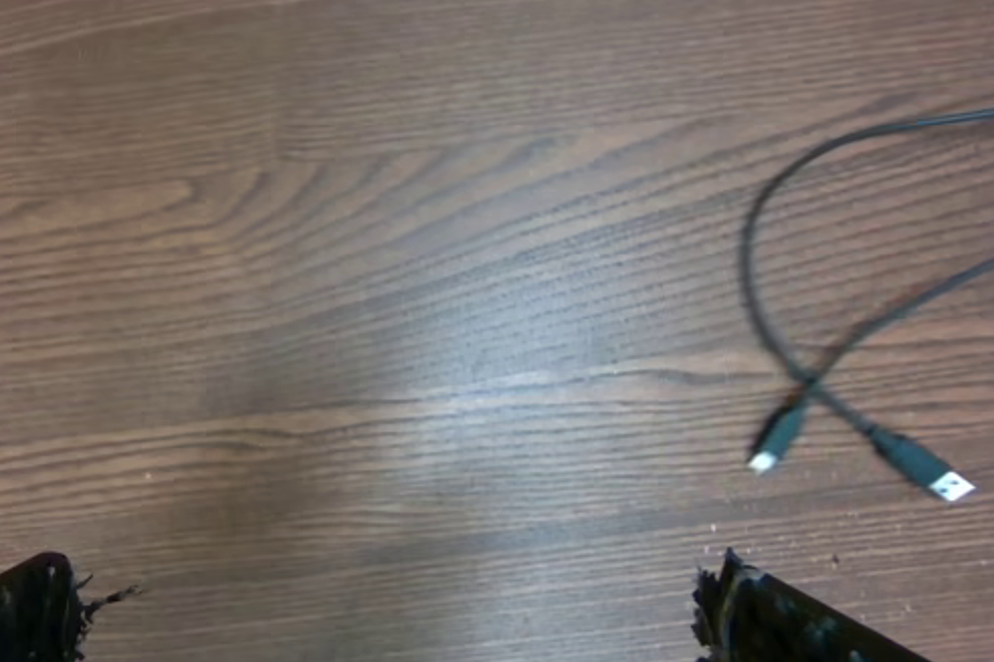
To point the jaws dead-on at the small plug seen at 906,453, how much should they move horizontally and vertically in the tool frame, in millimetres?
right 245mm; down 108mm
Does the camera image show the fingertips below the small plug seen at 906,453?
yes
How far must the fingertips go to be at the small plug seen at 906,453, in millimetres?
331mm
